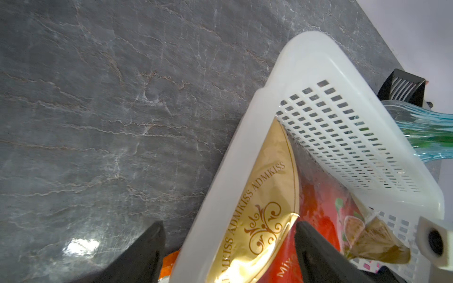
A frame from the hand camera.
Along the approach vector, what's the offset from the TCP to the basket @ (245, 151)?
1.2 centimetres
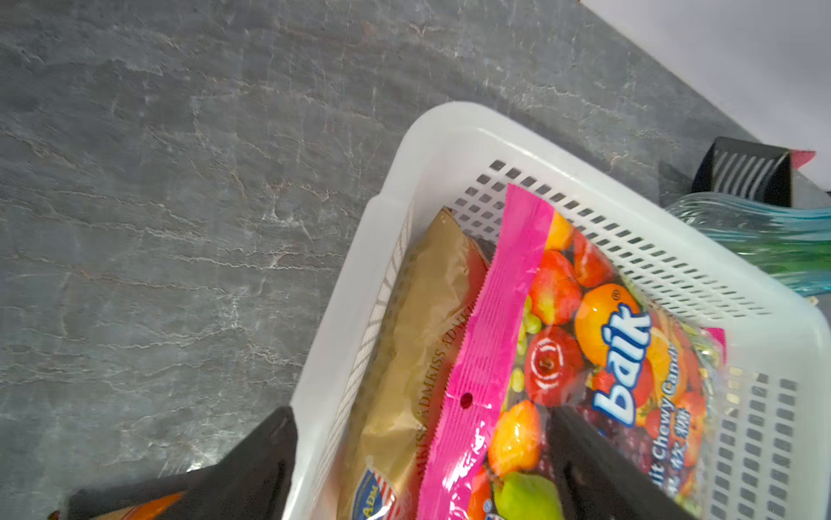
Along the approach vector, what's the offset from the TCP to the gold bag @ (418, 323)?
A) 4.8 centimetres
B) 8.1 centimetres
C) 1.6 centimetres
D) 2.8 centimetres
B
